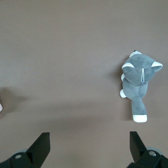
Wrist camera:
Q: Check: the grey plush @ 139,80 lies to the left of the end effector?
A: No
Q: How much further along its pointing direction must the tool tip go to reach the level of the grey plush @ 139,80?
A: 316 millimetres
